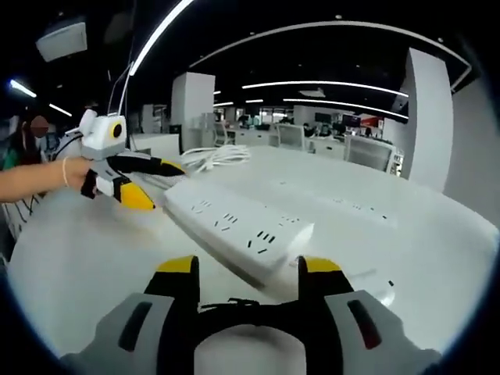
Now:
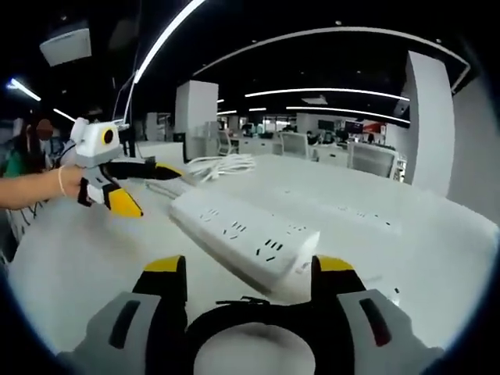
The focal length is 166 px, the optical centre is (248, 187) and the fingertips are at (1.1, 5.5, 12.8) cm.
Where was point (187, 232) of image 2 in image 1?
[178, 223]
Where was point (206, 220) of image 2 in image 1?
[198, 212]
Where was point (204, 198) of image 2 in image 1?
[197, 189]
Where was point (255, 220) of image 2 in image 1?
[247, 212]
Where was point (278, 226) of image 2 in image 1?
[271, 217]
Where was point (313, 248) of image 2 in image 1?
[307, 240]
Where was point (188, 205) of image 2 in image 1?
[180, 197]
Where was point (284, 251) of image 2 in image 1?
[277, 244]
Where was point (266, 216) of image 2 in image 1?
[259, 208]
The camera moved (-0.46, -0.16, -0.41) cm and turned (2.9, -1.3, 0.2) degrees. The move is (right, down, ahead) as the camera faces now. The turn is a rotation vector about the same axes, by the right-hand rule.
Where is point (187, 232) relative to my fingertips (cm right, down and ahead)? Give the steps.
In image 1: (178, 223)
Lens distortion: small
Without the rotation = (178, 223) rotated by (-2.9, 1.3, -0.2) degrees = (182, 232)
Disparity in x = 182 - 187 = -5 px, too small to triangulate
Depth ≈ 21.2 cm
Right of the camera ≈ -8.6 cm
Down from the camera ≈ 6.2 cm
From the fingertips = (right, down, depth) - fingertips = (-8.6, 6.2, 21.2) - (1.1, 5.5, 12.8) = (-9.7, 0.7, 8.4) cm
Between the fingers? no
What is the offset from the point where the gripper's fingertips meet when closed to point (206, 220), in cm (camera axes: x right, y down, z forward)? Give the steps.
In image 1: (198, 212)
Lens distortion: small
Without the rotation = (198, 212) rotated by (-2.9, 1.3, -0.2) degrees = (202, 221)
Disparity in x = 202 - 206 = -4 px, too small to triangulate
Depth ≈ 20.0 cm
Right of the camera ≈ -5.3 cm
Down from the camera ≈ 4.2 cm
From the fingertips = (right, down, depth) - fingertips = (-5.3, 4.2, 20.0) - (1.1, 5.5, 12.8) = (-6.4, -1.3, 7.2) cm
Between the fingers? no
